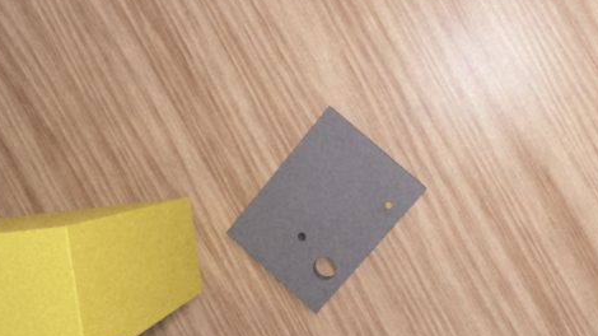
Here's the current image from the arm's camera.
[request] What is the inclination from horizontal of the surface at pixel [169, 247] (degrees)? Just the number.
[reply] 90
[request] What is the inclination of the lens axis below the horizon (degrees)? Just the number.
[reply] 77
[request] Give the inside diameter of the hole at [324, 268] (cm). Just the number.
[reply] 1.9
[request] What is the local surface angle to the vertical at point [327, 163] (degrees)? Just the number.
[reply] 90
